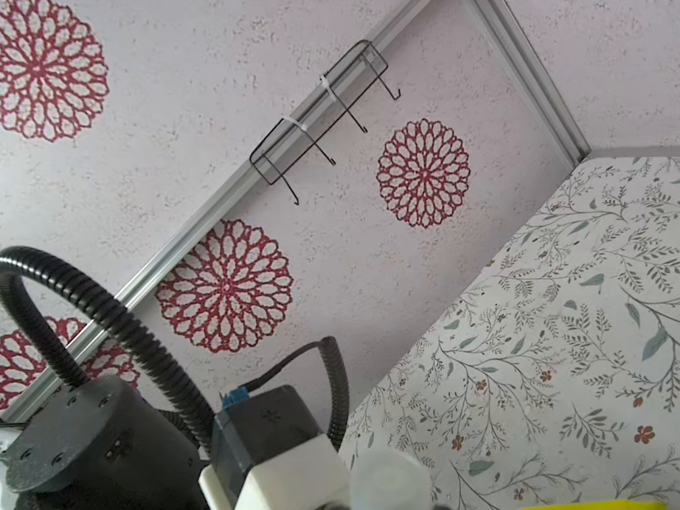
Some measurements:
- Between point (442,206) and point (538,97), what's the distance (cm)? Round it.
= 25
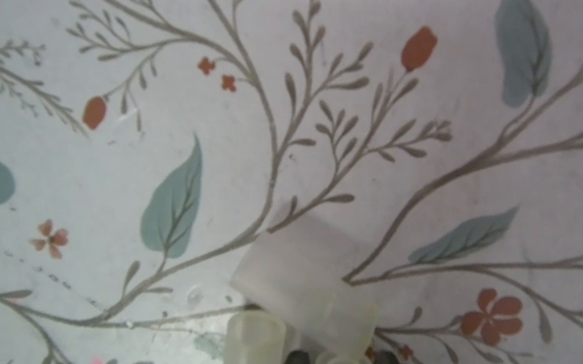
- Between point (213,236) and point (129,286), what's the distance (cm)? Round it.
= 3
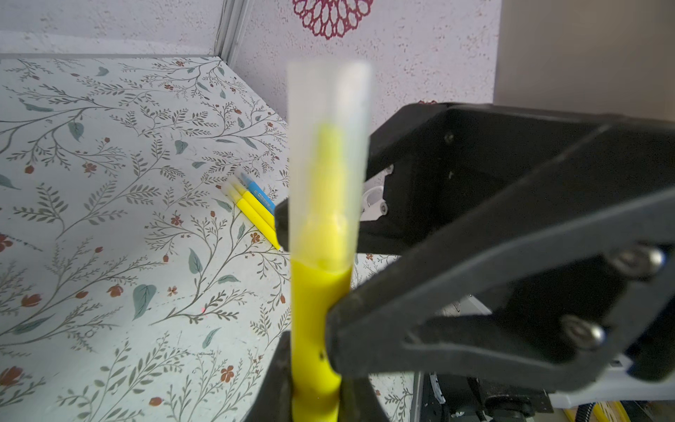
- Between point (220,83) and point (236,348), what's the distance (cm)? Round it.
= 48
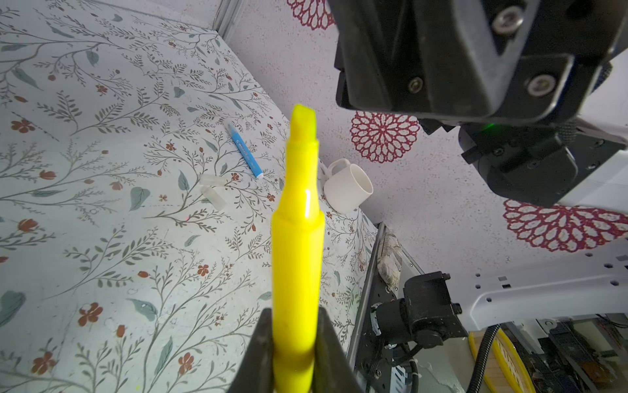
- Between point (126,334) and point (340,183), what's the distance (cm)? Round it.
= 42
